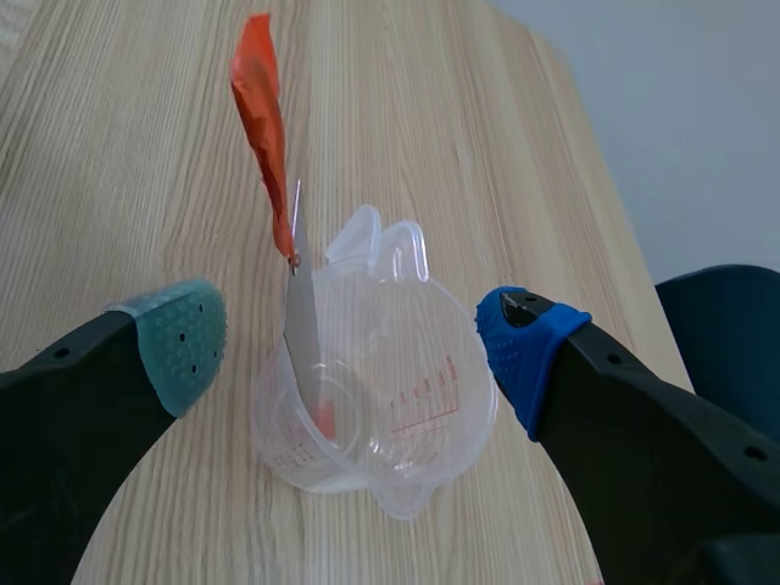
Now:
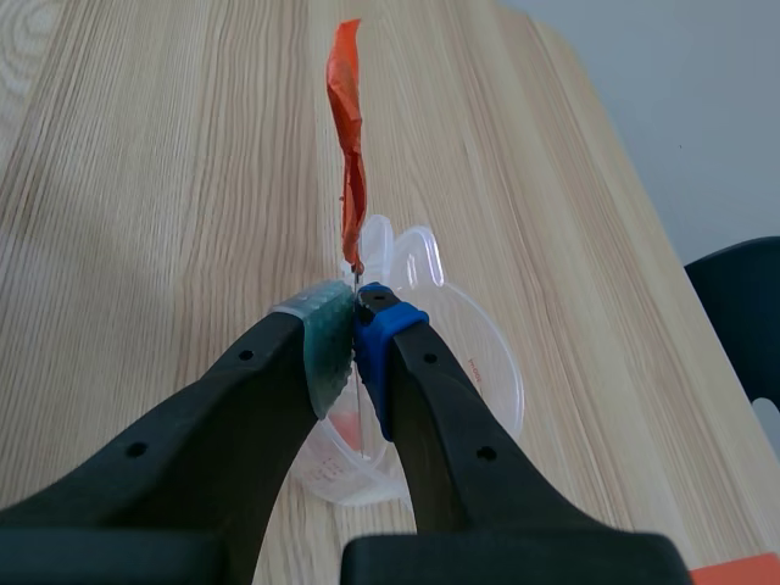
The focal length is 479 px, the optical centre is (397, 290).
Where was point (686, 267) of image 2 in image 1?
[657, 286]
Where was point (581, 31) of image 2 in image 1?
[577, 46]
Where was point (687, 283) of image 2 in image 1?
[657, 302]
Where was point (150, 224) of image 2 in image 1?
[134, 194]
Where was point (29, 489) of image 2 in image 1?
out of view
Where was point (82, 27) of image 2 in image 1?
out of view
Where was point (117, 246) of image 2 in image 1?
[99, 213]
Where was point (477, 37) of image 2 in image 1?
[476, 40]
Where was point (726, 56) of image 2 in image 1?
[712, 86]
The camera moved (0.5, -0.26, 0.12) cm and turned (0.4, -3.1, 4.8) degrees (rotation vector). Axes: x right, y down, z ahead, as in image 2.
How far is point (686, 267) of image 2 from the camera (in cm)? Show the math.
Match in image 1: (657, 286)
Lens distortion: small
Without the rotation = (657, 286) rotated by (-0.4, 3.1, -4.8) degrees = (690, 266)
Shift in x = 690 - 686 = 4 px, too small to triangulate
Depth ≈ 57.9 cm
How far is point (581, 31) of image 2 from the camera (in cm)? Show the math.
Match in image 1: (577, 46)
Lens distortion: small
Without the rotation = (577, 46) rotated by (-0.4, 3.1, -4.8) degrees = (585, 30)
Shift in x = 585 - 581 = 4 px, too small to triangulate
Depth ≈ 69.7 cm
